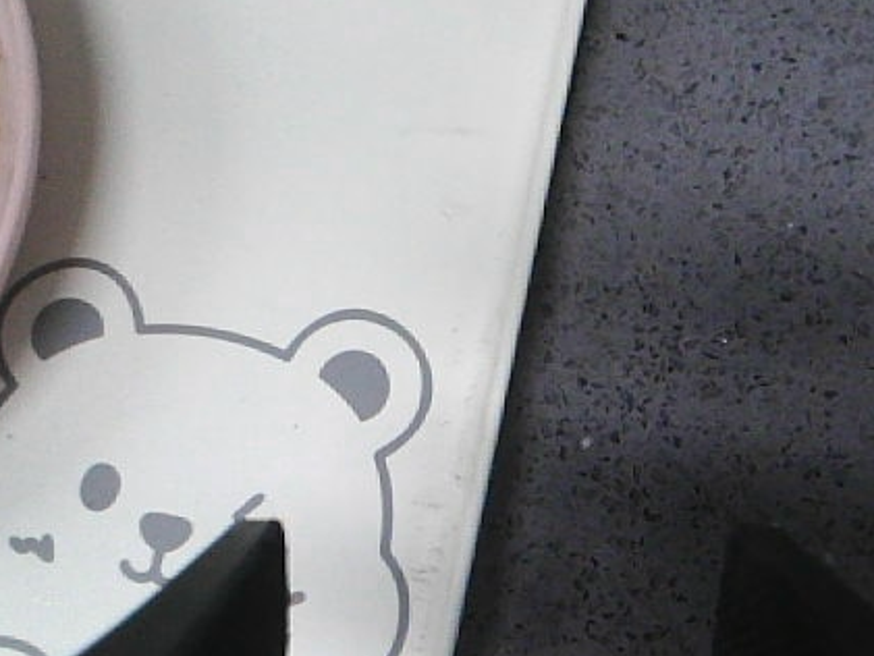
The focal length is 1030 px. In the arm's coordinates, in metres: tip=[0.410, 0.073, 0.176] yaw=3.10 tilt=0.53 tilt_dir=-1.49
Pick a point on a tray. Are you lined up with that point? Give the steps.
Tray: at (306, 77)
Going straight down, the gripper lands at: (531, 552)
Offset right in the picture ≈ -0.056 m
Offset up in the picture ≈ 0.111 m
Picture right, in the arm's axes = (cos(yaw), sin(yaw)) = (cos(3.10), sin(3.10)) = (-0.999, 0.042)
Picture up, in the arm's axes = (-sin(yaw), cos(yaw)) = (-0.042, -0.999)
Move = offset right × picture right + offset up × picture up = -0.056 × (-0.999, 0.042) + 0.111 × (-0.042, -0.999) = (0.051, -0.113) m
Goal = tip + move = (0.410, 0.073) + (0.051, -0.113) = (0.461, -0.040) m
Length of the move = √(0.051² + (-0.113)²) = 0.124 m
Lined up (within 0.02 m)? 0.124 ≥ 0.02, so no
